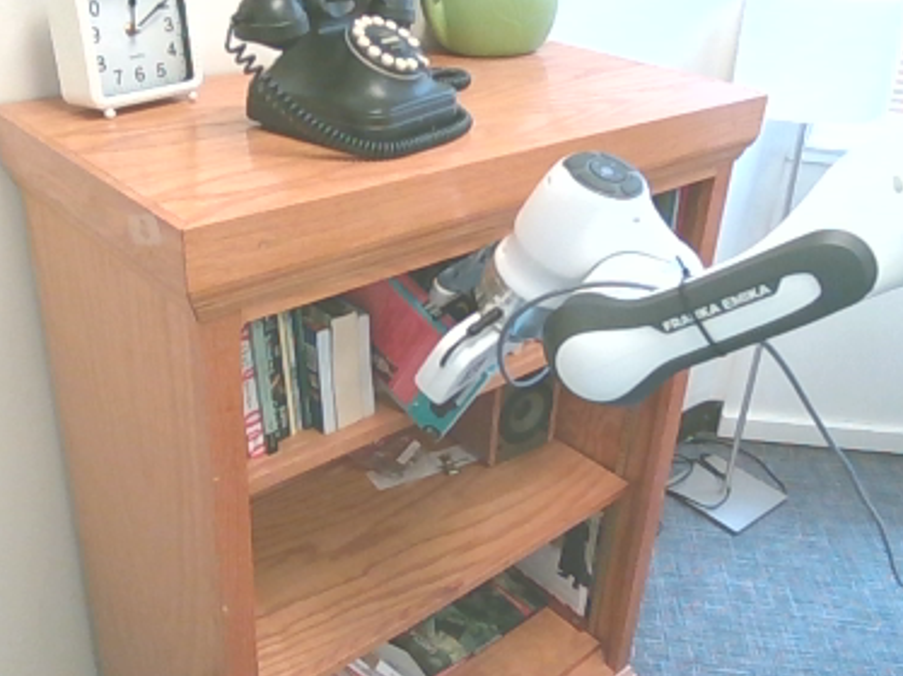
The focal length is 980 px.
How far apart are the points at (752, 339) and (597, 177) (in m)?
0.187
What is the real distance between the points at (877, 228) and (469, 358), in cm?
35.4
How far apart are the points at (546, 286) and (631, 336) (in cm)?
13.5
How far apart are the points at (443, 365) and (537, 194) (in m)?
0.177
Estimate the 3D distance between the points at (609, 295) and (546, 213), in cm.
9.7
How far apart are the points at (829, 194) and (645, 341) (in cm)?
16.3
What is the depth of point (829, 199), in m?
0.669
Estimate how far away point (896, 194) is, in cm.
64.5
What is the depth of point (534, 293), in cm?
86.2
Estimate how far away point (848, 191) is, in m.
0.662
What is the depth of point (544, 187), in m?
0.821
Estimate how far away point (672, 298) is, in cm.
71.5
